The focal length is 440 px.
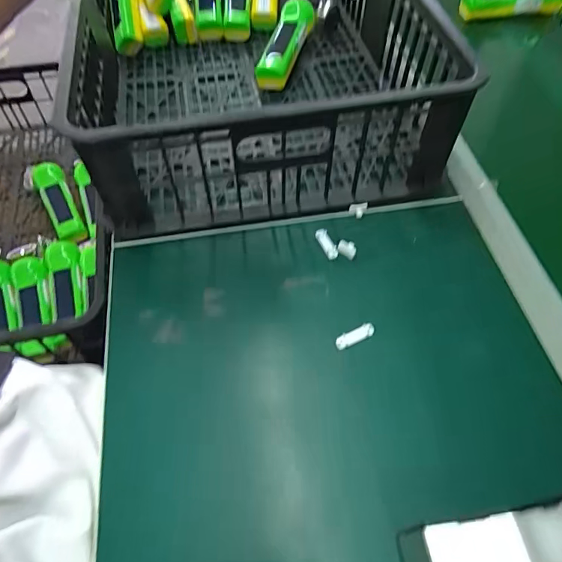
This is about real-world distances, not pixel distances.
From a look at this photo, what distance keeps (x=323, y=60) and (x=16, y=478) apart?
652mm

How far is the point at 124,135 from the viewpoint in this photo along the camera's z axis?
36.6cm

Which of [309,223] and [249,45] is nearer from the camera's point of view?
[309,223]

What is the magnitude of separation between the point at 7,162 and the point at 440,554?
100.0 cm

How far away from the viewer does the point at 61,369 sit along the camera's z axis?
484 millimetres

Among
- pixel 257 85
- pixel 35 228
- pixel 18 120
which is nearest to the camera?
pixel 257 85

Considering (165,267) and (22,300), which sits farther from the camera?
(22,300)

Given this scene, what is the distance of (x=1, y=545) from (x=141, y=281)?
0.799ft

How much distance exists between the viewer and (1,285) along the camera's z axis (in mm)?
646

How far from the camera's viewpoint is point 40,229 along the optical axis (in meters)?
0.784

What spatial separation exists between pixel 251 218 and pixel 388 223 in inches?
6.05

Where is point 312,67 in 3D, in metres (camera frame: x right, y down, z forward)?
(0.047, -0.321, 0.653)

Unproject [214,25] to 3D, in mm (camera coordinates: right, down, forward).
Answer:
(-106, -410, 693)

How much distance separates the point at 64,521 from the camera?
1.164ft

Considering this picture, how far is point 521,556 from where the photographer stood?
24.5cm

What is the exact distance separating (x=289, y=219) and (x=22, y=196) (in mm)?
605

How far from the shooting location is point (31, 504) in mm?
352

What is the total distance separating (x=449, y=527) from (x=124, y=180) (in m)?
0.376

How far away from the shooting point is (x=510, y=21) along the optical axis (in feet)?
2.645

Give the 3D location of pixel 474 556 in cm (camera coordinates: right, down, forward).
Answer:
(10.8, 15.3, 24.6)

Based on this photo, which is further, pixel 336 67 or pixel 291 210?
pixel 336 67

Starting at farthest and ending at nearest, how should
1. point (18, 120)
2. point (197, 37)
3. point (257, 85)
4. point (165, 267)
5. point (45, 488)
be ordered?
point (18, 120) → point (197, 37) → point (257, 85) → point (165, 267) → point (45, 488)

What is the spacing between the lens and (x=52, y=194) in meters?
0.787
